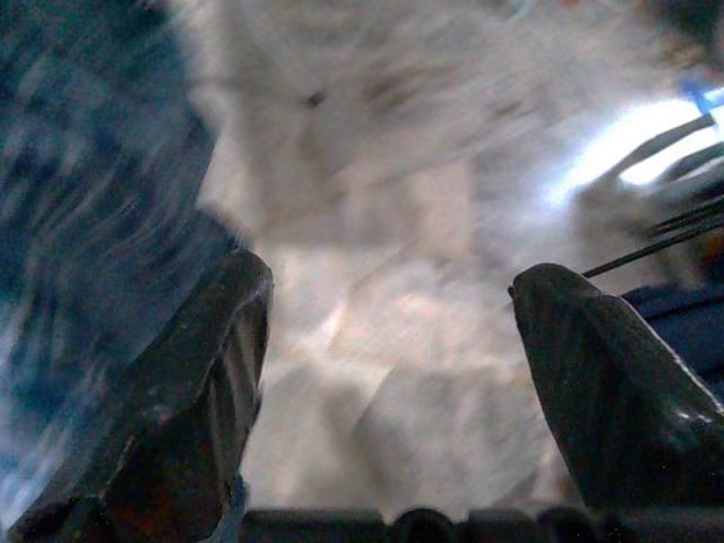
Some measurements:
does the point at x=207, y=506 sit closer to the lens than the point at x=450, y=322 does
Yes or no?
yes
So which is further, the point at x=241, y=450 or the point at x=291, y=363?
the point at x=291, y=363
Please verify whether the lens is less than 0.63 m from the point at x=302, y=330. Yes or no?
no
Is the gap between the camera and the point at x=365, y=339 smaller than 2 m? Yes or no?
yes
